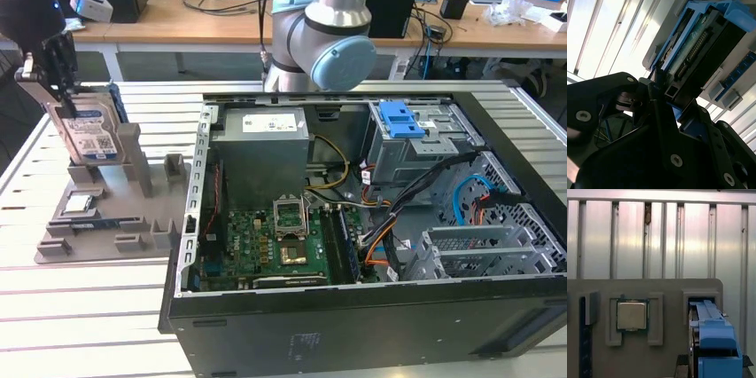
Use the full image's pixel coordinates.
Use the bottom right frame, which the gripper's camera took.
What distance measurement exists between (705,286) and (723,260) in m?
0.039

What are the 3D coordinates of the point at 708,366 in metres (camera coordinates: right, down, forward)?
(0.023, 0.040, 0.121)

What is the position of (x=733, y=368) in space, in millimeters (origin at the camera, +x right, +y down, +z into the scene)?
(35, 41, 120)

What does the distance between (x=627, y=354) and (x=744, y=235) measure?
0.665 feet

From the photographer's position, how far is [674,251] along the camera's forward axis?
12.11 inches

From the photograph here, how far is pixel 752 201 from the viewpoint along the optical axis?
0.296 metres

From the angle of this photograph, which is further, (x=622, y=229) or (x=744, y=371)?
(x=622, y=229)

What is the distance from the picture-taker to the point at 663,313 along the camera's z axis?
302 mm

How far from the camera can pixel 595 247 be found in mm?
318

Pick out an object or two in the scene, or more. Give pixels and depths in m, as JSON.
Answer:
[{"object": "fixture", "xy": [664, 357], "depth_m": 0.303}]

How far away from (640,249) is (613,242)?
35 millimetres

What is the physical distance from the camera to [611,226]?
31.7 centimetres

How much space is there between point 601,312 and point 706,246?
5.79 inches

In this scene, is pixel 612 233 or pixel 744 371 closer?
pixel 744 371

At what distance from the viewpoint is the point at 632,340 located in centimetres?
30.6

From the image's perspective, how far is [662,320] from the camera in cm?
29.6

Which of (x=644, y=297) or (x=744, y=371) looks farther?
(x=644, y=297)

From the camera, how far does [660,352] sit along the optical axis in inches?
11.95
